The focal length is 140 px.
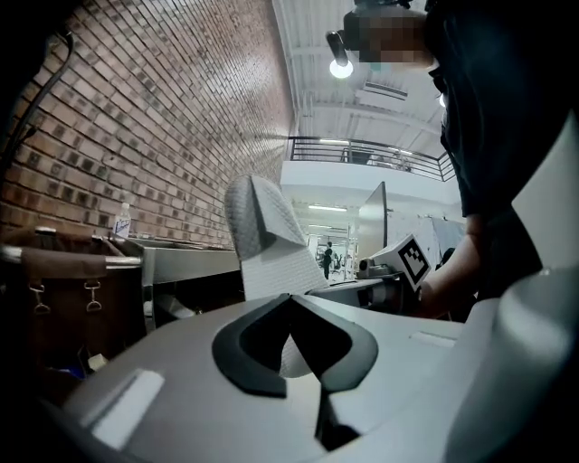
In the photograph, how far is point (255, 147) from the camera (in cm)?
157.9

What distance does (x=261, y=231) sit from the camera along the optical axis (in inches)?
6.73

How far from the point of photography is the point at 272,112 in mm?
1952

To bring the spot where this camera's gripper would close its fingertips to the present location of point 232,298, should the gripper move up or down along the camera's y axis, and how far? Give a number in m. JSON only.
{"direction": "down", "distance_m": 0.362}

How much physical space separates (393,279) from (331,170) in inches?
121.81

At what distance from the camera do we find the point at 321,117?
144.63 inches

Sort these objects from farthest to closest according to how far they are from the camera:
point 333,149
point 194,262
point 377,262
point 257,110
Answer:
point 333,149 > point 257,110 > point 194,262 > point 377,262

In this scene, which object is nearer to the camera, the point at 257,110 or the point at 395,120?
the point at 257,110

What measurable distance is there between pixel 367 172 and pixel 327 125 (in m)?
2.489

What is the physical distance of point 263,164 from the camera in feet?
6.325

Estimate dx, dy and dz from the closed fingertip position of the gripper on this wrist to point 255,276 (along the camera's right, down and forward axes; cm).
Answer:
(-4.8, 0.1, 4.2)

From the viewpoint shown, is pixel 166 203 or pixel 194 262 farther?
pixel 166 203

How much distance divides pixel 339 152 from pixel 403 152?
2.104 meters

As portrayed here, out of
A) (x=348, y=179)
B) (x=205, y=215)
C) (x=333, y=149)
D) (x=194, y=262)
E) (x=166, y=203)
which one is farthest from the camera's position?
(x=333, y=149)

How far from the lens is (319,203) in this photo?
3.932 metres

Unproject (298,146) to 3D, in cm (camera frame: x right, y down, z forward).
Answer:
(24.3, -219.8, 324.1)

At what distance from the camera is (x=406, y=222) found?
5.870 ft

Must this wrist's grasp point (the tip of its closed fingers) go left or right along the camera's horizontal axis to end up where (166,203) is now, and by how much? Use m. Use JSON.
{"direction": "left", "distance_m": 0.690}

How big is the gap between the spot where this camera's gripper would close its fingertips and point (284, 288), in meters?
0.050

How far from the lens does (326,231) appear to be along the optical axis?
5273 millimetres

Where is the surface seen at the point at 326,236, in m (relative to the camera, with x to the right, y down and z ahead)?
(1.429, 0.254, 5.255)

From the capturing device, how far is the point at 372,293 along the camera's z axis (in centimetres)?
15.2

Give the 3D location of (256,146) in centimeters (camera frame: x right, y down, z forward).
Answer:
(-43.4, -110.1, 160.1)

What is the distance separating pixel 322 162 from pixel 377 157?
1.550 metres

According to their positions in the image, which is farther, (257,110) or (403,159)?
(403,159)

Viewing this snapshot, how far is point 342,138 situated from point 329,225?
3104 mm

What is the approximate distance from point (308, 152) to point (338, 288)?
12.079 feet
